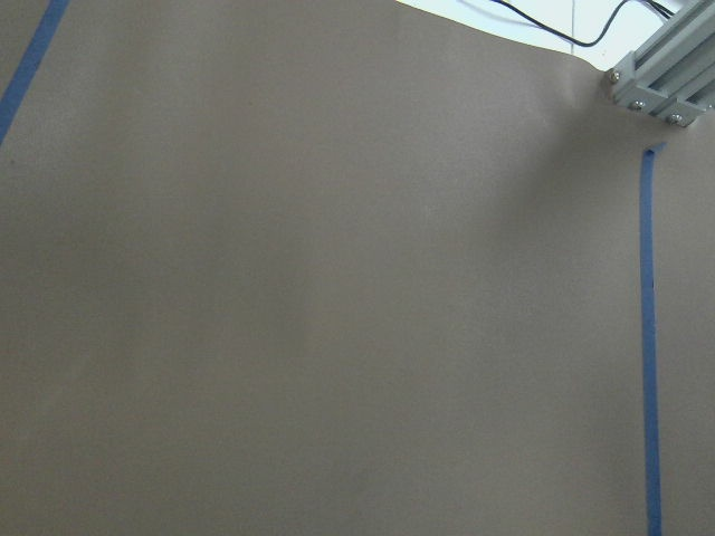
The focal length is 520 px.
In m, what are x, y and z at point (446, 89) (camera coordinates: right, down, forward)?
(0.060, -0.123, 0.353)

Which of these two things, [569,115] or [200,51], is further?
[569,115]

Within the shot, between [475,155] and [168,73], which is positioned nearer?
[168,73]

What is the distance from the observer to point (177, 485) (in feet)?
0.80

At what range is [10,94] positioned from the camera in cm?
27.9

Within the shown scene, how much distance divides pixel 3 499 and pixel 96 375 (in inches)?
2.45

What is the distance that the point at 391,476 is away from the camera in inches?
10.54

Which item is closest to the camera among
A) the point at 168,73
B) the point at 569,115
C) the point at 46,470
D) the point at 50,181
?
the point at 46,470

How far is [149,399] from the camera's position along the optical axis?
25.1cm

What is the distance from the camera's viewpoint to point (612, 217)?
355 millimetres

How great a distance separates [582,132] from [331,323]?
0.767 ft

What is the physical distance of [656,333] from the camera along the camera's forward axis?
33.6 centimetres

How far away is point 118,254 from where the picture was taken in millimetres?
268

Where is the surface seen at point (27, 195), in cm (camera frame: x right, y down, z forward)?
(-16.9, -3.8, 26.5)

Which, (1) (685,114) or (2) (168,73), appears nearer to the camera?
(2) (168,73)

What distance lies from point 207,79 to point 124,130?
5.8cm

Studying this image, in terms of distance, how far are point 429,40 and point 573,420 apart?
0.27 metres

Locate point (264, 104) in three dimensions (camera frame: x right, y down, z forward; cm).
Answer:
(-5.7, -10.1, 31.5)

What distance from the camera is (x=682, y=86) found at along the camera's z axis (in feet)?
1.18

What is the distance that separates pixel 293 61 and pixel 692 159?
303 mm

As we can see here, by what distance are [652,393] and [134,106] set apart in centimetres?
35.4

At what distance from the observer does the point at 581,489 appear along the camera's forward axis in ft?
0.95

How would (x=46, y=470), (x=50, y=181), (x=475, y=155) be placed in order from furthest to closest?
(x=475, y=155), (x=50, y=181), (x=46, y=470)
